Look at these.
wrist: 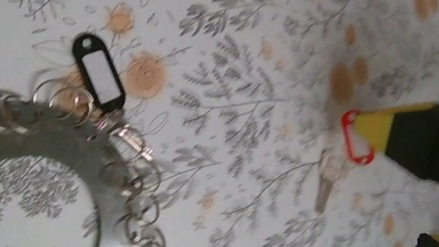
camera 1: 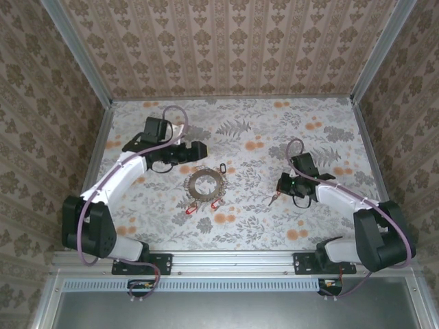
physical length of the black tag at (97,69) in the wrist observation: 2 inches
